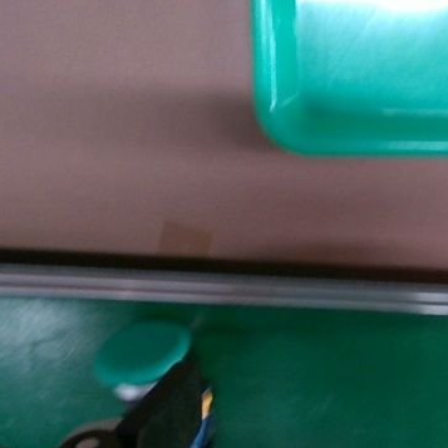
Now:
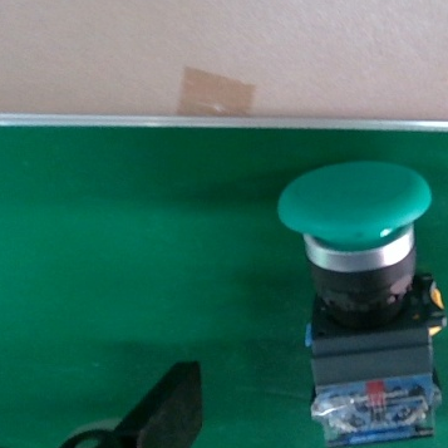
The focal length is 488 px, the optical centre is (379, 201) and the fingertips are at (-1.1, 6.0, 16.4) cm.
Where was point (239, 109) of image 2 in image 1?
[200, 249]
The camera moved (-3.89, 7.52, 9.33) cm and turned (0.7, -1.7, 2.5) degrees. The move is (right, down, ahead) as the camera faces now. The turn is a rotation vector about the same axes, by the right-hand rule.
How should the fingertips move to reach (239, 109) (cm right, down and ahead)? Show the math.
In image 1: (200, 249)
Lens distortion: small
Without the rotation = (200, 249) rotated by (-0.7, 1.7, -2.5) degrees = (218, 262)
Shift in y = 262 − 109 = 153 px
Pixels from centre = 262 − 201 = 61 px
Depth = (focal length × move down − pixels from centre × move ahead) / shift = (488 × 7.52 − 61 × 9.33) / 153 = (3669.76 − 569.13) / 153 = 3100.63 / 153 = 20.3 cm
Right of the camera = (x − centre x) × depth / focal length = (239 − 379) × 20.3 / 488 = -5.8 cm
Down from the camera = (y − centre y) × depth / focal length = (109 − 201) × 20.3 / 488 = -3.8 cm
From the fingertips = (right, down, depth) − fingertips = (-5.8, -3.8, 20.3) − (-1.1, 6.0, 16.4) = (-4.7, -9.8, 3.9) cm
Between the fingers? no
